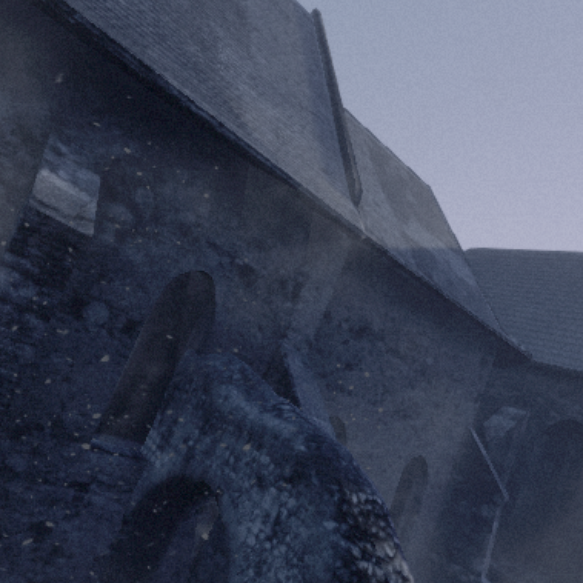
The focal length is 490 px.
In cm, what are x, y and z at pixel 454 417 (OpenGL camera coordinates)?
(361, -284, -1178)

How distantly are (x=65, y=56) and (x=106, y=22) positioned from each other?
676 millimetres

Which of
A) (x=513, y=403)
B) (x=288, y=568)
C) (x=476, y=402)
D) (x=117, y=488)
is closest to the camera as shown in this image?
(x=288, y=568)

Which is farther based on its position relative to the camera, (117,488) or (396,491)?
(396,491)

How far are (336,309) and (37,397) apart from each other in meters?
5.26

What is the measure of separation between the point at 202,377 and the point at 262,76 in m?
5.42

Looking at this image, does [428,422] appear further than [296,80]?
Yes

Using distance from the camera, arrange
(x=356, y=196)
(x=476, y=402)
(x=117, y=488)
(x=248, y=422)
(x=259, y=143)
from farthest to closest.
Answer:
1. (x=476, y=402)
2. (x=356, y=196)
3. (x=259, y=143)
4. (x=117, y=488)
5. (x=248, y=422)

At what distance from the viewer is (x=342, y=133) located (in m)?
9.88

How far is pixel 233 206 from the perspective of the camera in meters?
7.11

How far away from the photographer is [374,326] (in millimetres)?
9796

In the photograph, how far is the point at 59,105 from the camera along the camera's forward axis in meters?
5.45

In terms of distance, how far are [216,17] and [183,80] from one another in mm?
2769

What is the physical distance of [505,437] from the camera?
1329 cm

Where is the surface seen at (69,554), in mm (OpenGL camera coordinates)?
(-2851, -3354, -6077)

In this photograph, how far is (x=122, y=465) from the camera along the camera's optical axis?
6408 mm

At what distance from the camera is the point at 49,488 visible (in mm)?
5834

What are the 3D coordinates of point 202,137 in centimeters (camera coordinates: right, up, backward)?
(-126, 215, -668)

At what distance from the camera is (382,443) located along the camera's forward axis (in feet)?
33.8

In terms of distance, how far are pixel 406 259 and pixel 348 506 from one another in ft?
21.8

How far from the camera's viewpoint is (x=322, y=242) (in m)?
8.26

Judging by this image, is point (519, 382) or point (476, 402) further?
point (519, 382)

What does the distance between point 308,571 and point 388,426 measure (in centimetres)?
676
